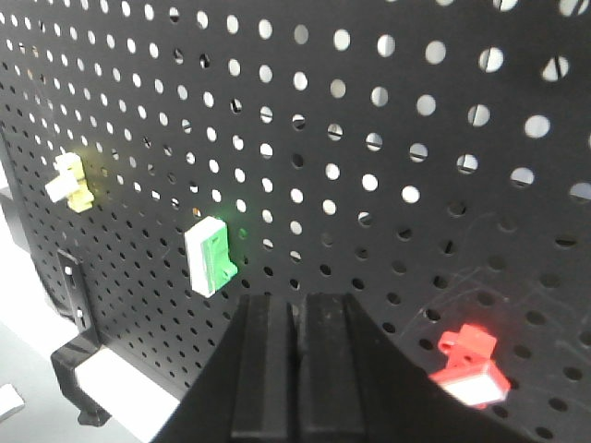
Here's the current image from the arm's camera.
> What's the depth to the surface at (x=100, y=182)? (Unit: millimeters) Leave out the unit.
302
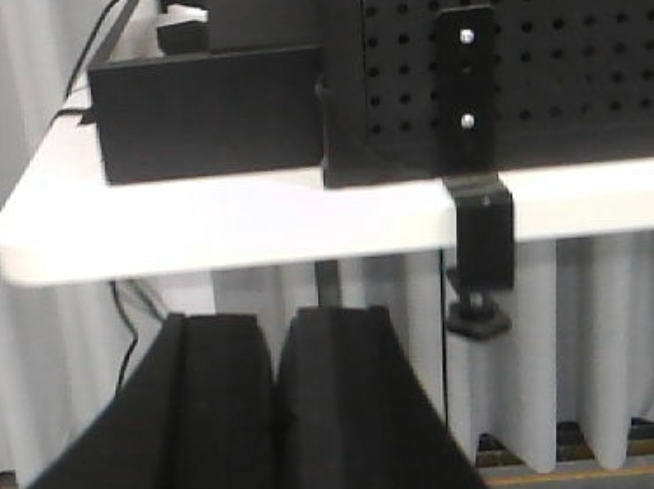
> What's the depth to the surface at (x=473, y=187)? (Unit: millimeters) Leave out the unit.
460
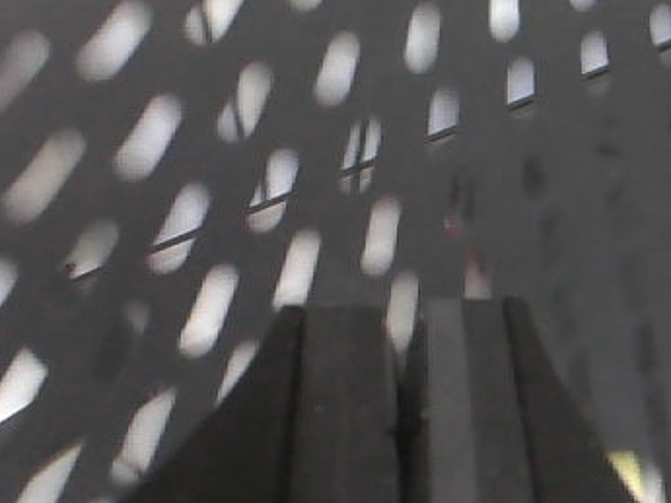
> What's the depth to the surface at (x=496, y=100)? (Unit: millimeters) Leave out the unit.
166
